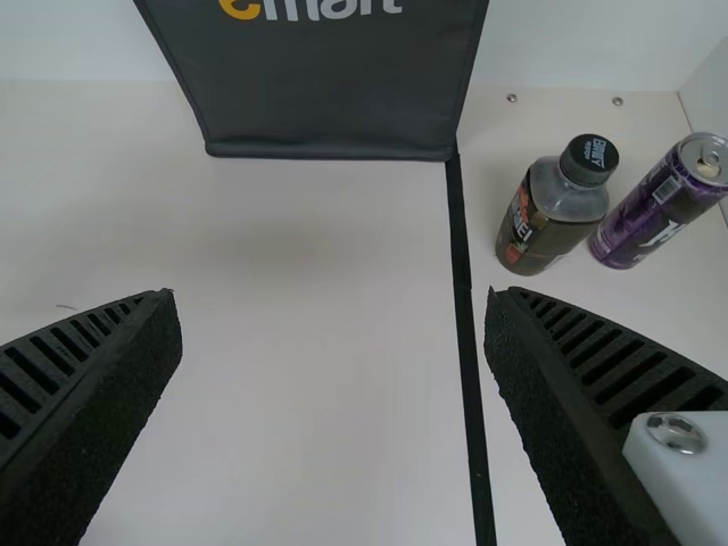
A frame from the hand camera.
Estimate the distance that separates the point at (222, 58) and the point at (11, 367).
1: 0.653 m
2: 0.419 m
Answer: 2
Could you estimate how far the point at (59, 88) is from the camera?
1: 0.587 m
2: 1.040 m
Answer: 1
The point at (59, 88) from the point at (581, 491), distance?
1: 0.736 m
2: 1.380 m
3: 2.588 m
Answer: 1
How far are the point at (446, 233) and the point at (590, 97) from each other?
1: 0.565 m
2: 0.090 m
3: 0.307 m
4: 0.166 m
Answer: 3
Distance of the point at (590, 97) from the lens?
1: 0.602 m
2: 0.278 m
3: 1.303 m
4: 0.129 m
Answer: 1
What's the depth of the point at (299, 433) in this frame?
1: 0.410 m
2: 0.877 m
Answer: 1
